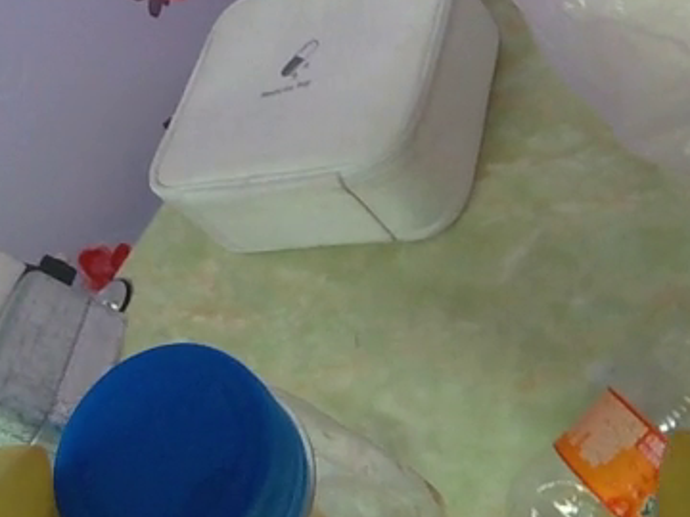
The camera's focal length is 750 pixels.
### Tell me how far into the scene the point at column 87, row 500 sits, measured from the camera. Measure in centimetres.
About 9.2 cm

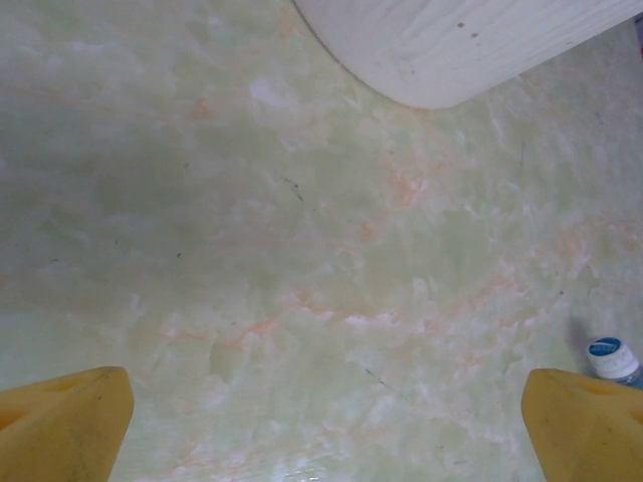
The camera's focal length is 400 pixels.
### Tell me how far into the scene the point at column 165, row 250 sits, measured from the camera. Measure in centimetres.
About 19.0 cm

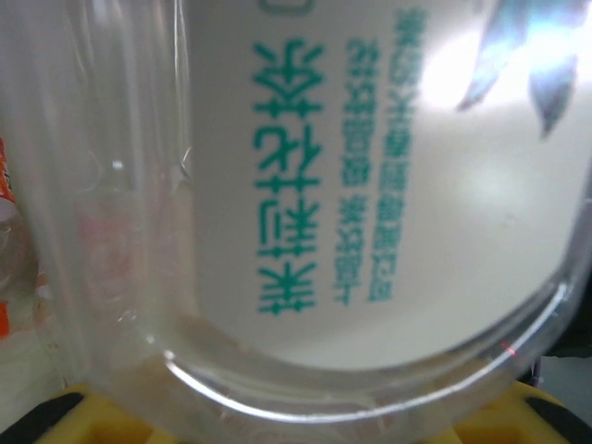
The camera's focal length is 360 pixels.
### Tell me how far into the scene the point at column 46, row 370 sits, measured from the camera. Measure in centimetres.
About 21.4 cm

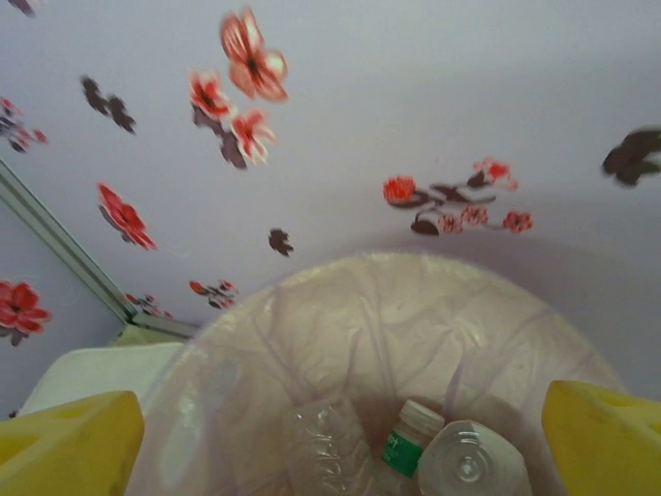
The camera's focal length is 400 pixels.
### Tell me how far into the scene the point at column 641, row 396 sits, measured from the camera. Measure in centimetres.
About 39.3 cm

